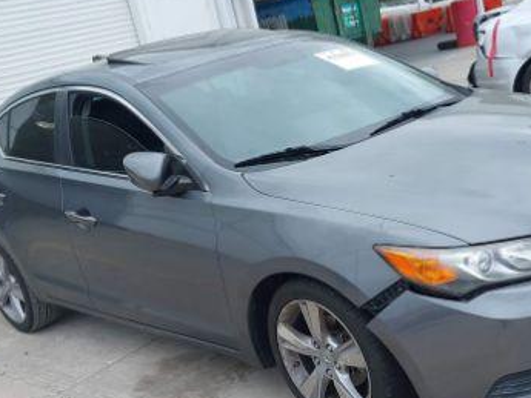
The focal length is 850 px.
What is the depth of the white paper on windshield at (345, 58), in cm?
456.2
